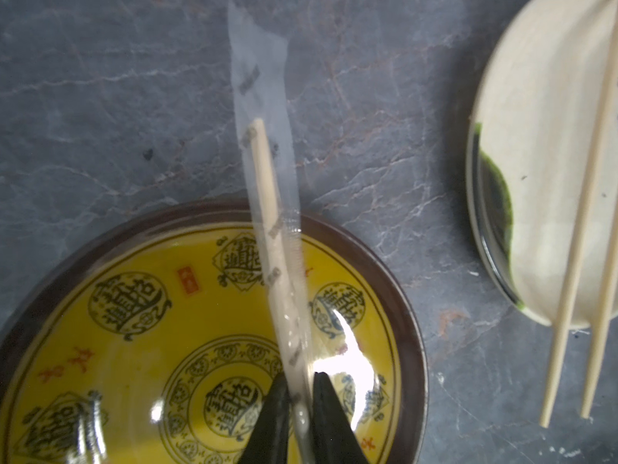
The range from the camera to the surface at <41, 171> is 0.082m.
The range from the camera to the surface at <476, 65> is 0.126m.
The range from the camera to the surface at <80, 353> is 0.081m.
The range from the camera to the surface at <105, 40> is 0.085m.
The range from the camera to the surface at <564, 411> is 0.164m.
